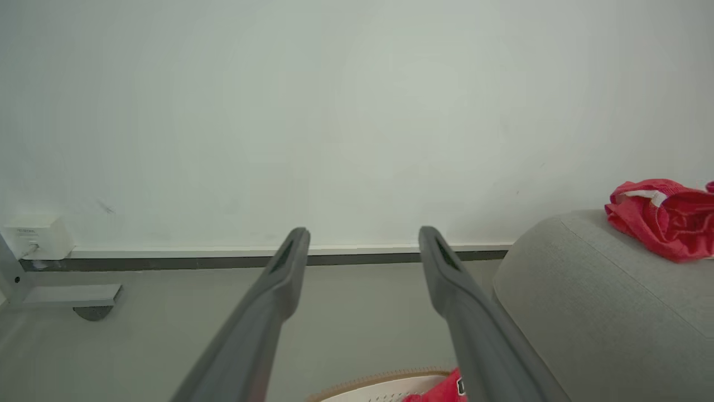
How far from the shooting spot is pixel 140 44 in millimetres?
437

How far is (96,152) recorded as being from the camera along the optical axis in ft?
1.676

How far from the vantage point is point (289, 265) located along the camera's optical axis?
0.088 m

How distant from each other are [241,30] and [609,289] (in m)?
0.741

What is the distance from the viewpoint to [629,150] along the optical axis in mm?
765

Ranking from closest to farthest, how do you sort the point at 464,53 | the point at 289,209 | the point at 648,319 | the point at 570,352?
the point at 648,319
the point at 570,352
the point at 464,53
the point at 289,209

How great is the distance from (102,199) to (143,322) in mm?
280

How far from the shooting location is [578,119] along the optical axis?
2.246 ft

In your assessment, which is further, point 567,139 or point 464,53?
point 567,139

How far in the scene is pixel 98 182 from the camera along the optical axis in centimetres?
54.1

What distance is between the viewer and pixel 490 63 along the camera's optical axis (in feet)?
1.866

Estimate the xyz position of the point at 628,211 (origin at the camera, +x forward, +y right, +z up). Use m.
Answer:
(0.448, 0.463, 0.002)

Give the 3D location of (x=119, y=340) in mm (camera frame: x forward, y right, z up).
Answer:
(521, -481, -257)

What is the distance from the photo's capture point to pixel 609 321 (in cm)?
40.1

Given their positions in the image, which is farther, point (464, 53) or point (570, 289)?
point (464, 53)

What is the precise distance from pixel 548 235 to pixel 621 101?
47.4cm

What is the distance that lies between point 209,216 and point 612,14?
1.009m

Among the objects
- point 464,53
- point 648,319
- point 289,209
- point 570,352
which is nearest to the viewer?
point 648,319

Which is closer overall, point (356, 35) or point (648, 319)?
point (648, 319)

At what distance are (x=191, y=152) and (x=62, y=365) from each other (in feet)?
1.522

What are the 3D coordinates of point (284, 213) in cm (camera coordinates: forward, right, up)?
(67.0, -18.2, 0.0)

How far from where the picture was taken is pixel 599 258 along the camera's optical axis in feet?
1.452

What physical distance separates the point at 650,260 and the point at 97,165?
1012 millimetres
